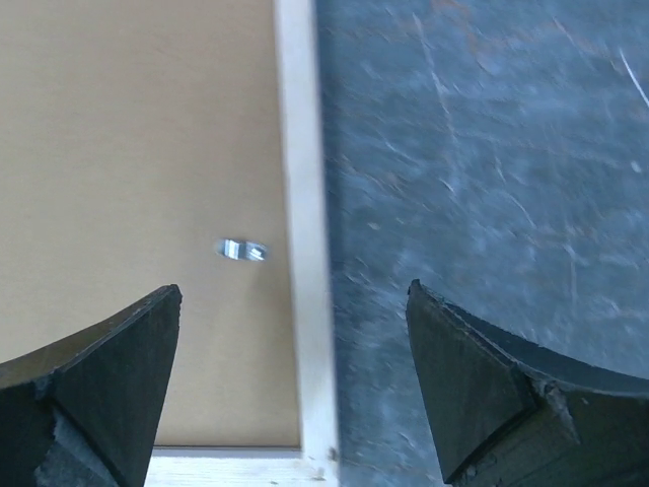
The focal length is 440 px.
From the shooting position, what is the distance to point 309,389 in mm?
199

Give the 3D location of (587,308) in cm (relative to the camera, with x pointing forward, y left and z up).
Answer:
(19.8, -11.5, -2.9)

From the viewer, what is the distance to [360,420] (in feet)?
0.67

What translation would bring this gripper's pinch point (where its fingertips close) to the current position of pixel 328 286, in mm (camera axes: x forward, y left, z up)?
(56, -13, -3)

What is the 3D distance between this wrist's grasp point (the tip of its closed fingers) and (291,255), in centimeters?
5.5

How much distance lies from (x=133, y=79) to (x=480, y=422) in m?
0.21

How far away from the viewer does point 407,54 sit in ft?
0.66

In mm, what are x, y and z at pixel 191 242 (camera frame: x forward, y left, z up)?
(208, 65, 0)

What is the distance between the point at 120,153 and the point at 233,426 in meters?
0.14

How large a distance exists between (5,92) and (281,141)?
14.7 cm

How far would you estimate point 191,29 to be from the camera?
206mm

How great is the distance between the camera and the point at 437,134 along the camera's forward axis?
0.20m

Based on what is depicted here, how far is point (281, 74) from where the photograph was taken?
0.20 meters

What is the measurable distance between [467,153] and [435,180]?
0.02 m

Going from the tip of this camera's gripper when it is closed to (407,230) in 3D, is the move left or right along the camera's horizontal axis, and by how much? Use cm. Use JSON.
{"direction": "right", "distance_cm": 4.8}

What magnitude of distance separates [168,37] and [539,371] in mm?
211

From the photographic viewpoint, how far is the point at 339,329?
20.6 centimetres

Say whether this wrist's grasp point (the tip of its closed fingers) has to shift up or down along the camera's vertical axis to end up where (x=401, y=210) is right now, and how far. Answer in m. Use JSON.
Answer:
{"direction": "up", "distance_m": 0.032}

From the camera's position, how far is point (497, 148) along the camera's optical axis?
20.0cm

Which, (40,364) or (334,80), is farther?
(334,80)

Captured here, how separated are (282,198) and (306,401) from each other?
0.09 m

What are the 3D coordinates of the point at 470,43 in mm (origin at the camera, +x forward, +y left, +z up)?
(200, -65, 90)

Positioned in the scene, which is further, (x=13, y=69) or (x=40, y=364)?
(x=13, y=69)

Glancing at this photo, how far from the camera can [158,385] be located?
0.396 ft
